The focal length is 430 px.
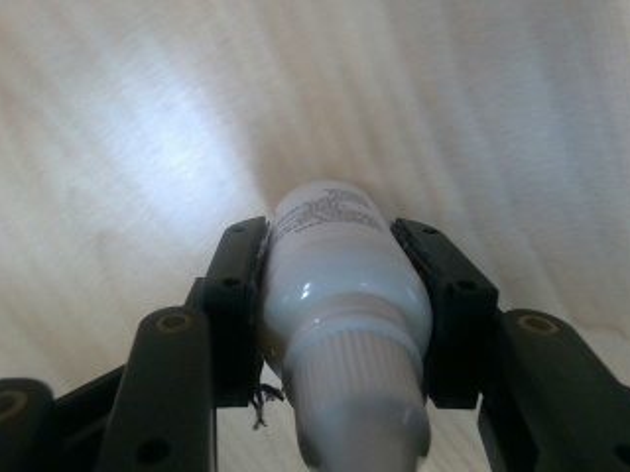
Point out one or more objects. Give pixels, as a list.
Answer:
- small white bottle (343, 295)

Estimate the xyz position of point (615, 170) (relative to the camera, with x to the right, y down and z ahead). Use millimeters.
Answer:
(85, -19, 126)

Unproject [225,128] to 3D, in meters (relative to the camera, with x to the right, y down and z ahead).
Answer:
(-0.025, -0.030, 0.117)

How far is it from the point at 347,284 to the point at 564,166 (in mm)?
88

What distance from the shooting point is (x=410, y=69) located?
0.373 ft

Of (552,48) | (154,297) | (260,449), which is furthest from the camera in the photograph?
(260,449)

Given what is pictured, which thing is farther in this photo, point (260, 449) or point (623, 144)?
point (260, 449)

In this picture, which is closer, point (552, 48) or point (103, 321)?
point (552, 48)

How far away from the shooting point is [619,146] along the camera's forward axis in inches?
4.88

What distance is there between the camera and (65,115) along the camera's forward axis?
0.372ft

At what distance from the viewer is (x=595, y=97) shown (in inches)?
4.67

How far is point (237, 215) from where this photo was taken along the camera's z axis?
0.126m

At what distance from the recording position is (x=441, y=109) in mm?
118

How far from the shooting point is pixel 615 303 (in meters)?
0.143

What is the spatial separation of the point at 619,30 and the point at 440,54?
1.76 inches

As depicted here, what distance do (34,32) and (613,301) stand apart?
187 mm

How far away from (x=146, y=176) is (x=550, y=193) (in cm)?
11.7

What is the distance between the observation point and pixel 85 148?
0.117m
